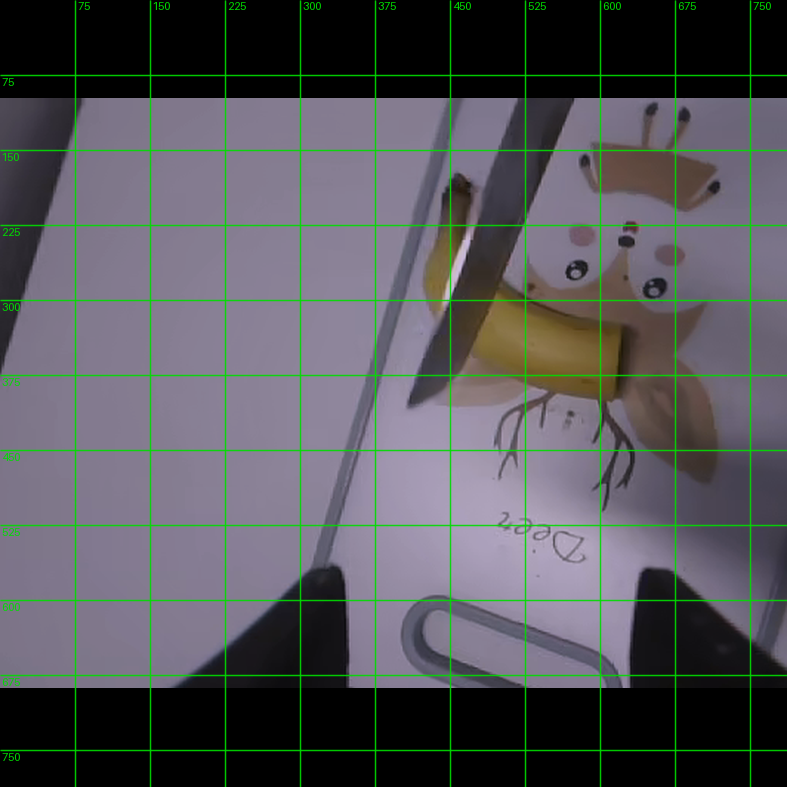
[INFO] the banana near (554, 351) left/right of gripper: Right.
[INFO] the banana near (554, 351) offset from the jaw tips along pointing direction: 20 cm.
